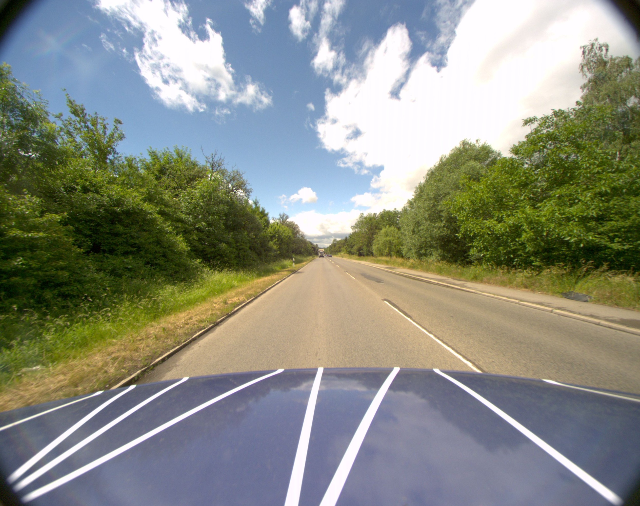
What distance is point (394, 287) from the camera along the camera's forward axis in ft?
35.0

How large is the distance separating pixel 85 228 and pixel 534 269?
719 inches

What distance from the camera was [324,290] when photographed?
10061 millimetres

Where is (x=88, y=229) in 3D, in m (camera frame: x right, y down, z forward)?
(-8.14, -0.90, 7.85)

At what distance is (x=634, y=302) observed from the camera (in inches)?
240

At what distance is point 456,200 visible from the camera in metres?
14.9

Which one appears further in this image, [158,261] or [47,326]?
[158,261]

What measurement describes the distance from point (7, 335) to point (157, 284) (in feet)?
17.8

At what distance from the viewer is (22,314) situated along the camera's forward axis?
15.6 ft

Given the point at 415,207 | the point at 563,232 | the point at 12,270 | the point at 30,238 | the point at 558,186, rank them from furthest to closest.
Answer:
the point at 415,207
the point at 558,186
the point at 563,232
the point at 30,238
the point at 12,270

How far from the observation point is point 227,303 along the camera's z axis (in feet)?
23.8

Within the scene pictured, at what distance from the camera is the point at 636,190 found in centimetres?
868

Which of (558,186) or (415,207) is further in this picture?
(415,207)

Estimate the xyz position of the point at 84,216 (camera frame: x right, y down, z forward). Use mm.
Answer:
(-8178, -1348, 7766)

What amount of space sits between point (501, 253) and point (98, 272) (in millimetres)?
17165

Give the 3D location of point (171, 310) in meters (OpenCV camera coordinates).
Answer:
(-4.43, 1.62, 6.66)

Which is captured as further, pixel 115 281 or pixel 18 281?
pixel 115 281

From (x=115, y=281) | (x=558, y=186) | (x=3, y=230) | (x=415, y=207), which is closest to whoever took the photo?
(x=3, y=230)

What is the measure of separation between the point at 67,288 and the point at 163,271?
4608 mm

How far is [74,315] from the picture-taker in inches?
212

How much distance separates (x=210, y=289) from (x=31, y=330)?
18.0ft

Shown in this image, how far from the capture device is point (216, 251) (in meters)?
15.2

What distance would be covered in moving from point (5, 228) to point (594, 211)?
17270mm
